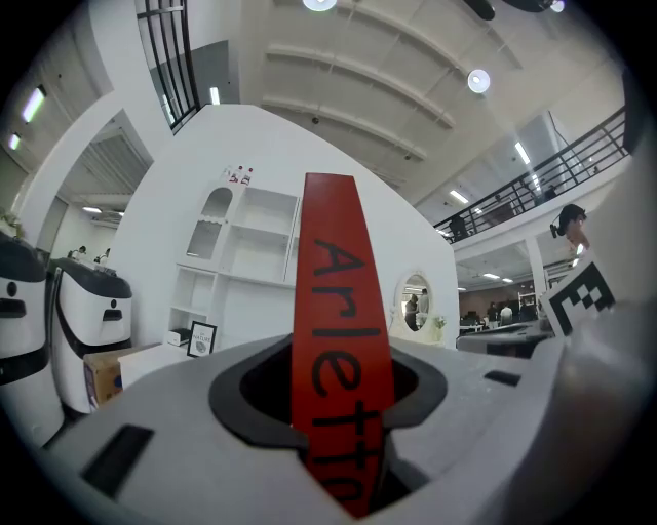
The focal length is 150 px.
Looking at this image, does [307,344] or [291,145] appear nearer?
[307,344]

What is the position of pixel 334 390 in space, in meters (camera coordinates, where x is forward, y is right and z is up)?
(0.061, 0.003, -0.062)

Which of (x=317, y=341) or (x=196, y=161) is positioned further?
(x=196, y=161)

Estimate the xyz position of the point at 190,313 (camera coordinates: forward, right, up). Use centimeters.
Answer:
(71.8, -82.6, -31.7)

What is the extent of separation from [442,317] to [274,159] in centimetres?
235.6

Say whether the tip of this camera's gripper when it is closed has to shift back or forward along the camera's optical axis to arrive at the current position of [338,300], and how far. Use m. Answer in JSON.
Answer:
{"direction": "back", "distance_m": 0.025}

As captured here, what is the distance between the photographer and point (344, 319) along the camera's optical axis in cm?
8.0

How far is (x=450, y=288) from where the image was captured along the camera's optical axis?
1.691 metres

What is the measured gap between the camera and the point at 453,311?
160.5cm

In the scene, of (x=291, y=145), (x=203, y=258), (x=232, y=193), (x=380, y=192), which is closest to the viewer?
(x=203, y=258)

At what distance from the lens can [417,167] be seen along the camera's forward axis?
4712mm

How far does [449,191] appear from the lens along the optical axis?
14.556 feet

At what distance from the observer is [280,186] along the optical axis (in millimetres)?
1281

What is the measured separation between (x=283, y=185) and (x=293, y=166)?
28.1 cm

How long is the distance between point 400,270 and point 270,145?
1929mm

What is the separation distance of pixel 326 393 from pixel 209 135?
220.0 cm

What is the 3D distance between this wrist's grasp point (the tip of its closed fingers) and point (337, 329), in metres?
0.037

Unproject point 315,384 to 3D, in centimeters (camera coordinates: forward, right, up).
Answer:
(6.2, -0.6, -5.9)

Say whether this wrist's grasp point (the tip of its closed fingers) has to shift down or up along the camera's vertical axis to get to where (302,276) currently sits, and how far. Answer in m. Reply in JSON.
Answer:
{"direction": "up", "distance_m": 0.044}

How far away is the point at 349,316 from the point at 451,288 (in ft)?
7.514

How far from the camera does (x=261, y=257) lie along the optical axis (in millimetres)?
1133

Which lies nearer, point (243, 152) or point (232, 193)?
point (232, 193)

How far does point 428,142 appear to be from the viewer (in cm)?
373.5

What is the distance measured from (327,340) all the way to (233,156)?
70.22 inches

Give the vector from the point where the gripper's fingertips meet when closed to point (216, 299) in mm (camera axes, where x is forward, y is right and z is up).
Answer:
(693, -689, -187)

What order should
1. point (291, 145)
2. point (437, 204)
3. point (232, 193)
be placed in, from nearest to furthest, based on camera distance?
point (232, 193), point (291, 145), point (437, 204)

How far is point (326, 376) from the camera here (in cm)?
6.4
